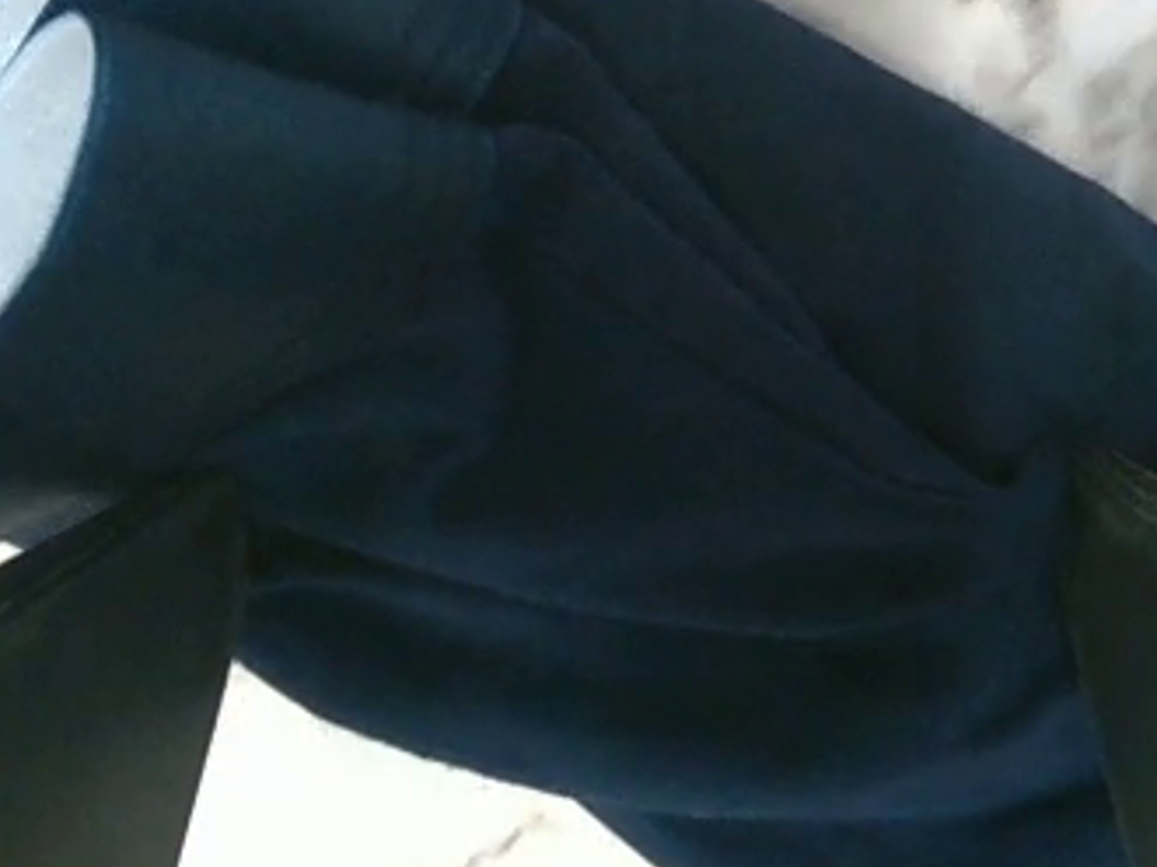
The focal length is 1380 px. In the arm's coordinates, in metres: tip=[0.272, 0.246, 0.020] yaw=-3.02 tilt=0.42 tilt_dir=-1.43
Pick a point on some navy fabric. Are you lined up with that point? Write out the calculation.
Navy fabric: pixel (648, 368)
Where the gripper would land: (645, 485)
Gap right in the picture ≈ 0.001 m
Gap up in the picture ≈ 0.019 m
Picture right, in the arm's axes = (cos(yaw), sin(yaw)) = (cos(-3.02), sin(-3.02)) = (-0.993, -0.121)
Picture up, in the arm's axes = (-sin(yaw), cos(yaw)) = (0.121, -0.993)
Move = gap right × picture right + gap up × picture up = 0.001 × (-0.993, -0.121) + 0.019 × (0.121, -0.993) = (0.001, -0.019) m
Target = tip + move = (0.272, 0.246) + (0.001, -0.019) = (0.273, 0.227) m
Distance to move = √(0.001² + (-0.019)²) = 0.019 m
Lined up (within 0.02 m)? 0.019 < 0.02, so yes
